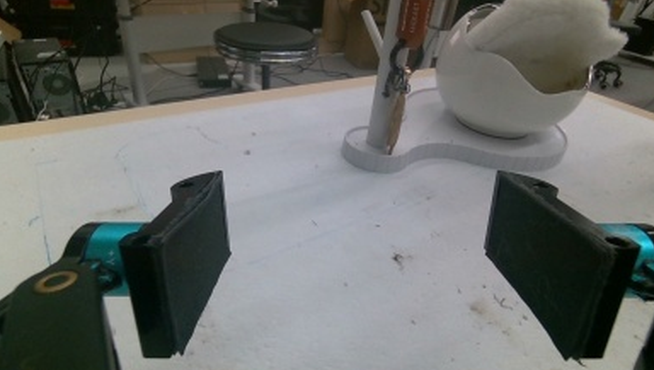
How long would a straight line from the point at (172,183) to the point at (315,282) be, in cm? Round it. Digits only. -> 13
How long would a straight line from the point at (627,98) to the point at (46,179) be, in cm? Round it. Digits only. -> 353
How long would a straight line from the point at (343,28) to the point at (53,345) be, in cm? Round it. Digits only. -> 297
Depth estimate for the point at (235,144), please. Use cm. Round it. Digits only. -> 32
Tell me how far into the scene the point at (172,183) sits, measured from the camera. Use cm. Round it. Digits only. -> 26
